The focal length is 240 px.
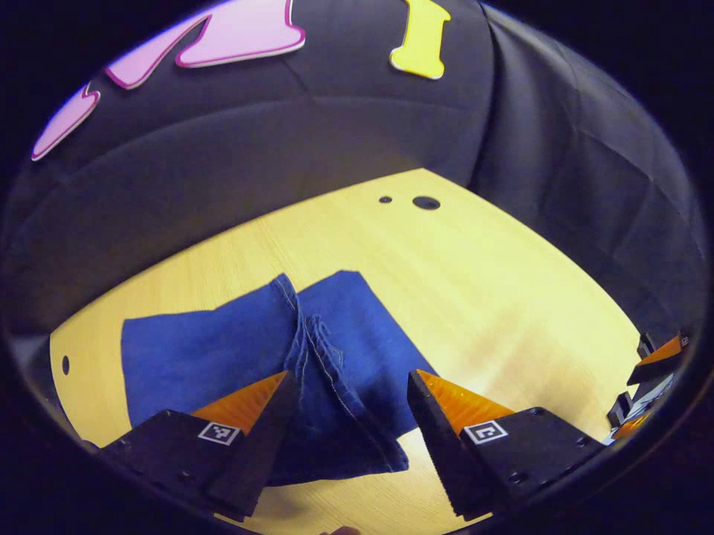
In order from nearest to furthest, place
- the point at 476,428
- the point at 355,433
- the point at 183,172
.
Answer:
the point at 476,428
the point at 355,433
the point at 183,172

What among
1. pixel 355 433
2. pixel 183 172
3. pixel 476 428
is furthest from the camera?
pixel 183 172

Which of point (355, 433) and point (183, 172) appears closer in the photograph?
point (355, 433)

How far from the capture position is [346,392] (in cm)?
16.5

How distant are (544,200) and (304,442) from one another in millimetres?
749

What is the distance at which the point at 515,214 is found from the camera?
0.54 meters

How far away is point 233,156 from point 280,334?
0.751 feet

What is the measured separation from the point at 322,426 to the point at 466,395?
0.11 metres

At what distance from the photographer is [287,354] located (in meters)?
0.19

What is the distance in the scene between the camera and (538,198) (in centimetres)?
48.4

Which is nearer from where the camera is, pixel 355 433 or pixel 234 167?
pixel 355 433

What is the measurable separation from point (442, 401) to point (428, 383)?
0.02 meters

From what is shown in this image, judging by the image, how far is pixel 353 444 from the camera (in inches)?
5.16

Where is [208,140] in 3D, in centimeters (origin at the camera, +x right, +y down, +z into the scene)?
(-15.5, -15.5, 18.1)

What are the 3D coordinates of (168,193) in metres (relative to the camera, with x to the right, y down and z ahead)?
(-0.218, -0.099, 0.199)

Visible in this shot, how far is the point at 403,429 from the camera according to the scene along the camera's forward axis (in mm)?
145

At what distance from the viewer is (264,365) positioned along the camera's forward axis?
182 mm

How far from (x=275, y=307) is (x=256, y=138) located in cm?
21.7

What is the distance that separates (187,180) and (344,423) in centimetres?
31.8

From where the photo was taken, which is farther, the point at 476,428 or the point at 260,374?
the point at 260,374

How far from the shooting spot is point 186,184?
0.21 m

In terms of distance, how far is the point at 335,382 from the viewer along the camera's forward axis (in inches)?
6.75

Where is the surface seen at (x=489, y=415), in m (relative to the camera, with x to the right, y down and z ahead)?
(0.058, 0.071, 0.071)
